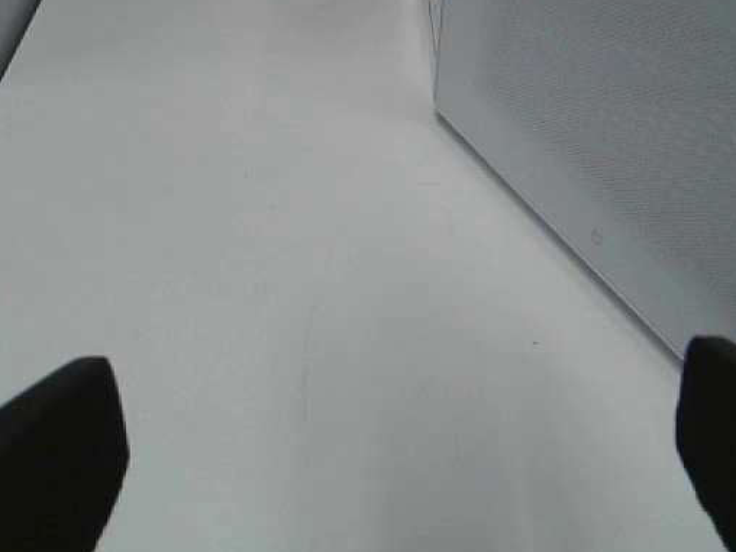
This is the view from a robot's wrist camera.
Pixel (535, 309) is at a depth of 44.7 cm.
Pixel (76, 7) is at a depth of 67.2 cm.
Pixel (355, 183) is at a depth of 52.1 cm.
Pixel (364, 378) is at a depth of 41.8 cm.
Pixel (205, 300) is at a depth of 45.6 cm.
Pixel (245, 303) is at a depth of 45.3 cm.
